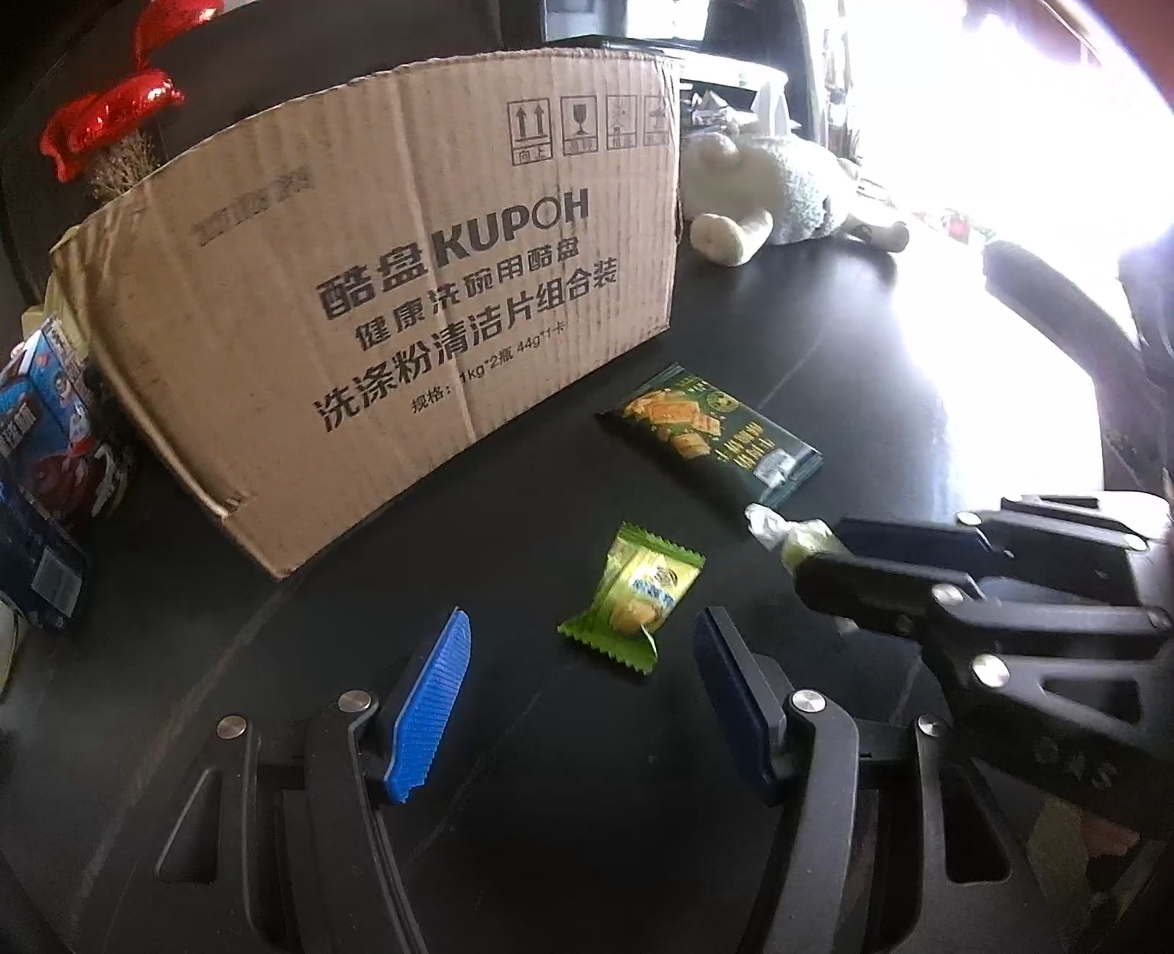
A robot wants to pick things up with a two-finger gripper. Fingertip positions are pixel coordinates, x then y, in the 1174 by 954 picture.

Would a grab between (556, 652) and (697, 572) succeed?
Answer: No

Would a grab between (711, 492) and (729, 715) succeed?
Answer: No

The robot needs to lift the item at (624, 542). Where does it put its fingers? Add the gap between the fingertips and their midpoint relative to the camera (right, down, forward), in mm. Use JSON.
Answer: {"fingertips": [[569, 566], [704, 629]], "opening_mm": 51, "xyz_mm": [18, 33, 147]}

